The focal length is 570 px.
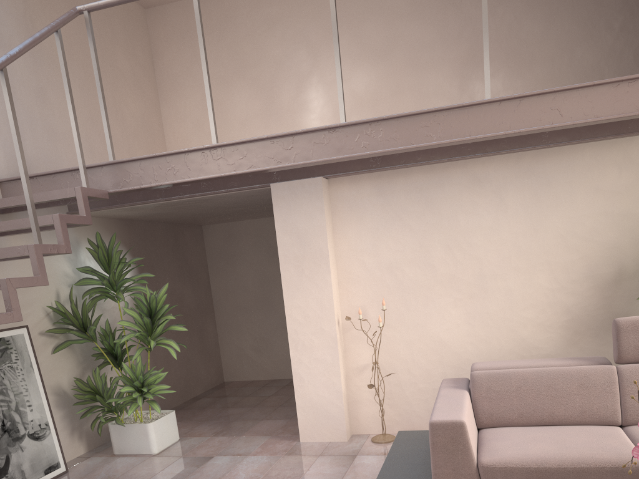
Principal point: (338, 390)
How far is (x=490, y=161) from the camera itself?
157 inches

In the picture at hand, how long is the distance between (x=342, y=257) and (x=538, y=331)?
1576 millimetres

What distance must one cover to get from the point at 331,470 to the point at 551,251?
2.20m

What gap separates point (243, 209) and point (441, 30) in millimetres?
2577

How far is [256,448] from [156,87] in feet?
14.3

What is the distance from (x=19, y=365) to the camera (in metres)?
4.14

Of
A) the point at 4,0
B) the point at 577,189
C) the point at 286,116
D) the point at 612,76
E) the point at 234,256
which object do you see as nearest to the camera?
the point at 577,189

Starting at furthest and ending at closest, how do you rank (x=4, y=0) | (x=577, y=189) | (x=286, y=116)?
(x=286, y=116)
(x=4, y=0)
(x=577, y=189)

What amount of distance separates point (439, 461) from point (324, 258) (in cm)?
202

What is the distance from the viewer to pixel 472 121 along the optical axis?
3.31 meters

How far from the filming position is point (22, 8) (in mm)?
4445

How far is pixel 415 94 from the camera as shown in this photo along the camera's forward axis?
18.5ft

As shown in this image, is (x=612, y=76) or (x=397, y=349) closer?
(x=397, y=349)

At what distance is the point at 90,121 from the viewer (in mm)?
5168

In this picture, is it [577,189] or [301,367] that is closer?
[577,189]

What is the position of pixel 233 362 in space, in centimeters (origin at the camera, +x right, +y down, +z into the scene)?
(-139, -38, 749)

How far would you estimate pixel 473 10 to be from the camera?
5351 millimetres

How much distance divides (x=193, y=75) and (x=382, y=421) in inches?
176

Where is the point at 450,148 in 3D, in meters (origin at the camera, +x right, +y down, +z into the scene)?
(0.79, -1.72, 4.01)

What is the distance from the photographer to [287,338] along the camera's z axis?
7.23m

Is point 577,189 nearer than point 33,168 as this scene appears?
Yes

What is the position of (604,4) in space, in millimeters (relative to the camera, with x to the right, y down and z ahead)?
(2393, -3478, 5095)

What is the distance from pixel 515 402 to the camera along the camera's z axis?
10.7ft
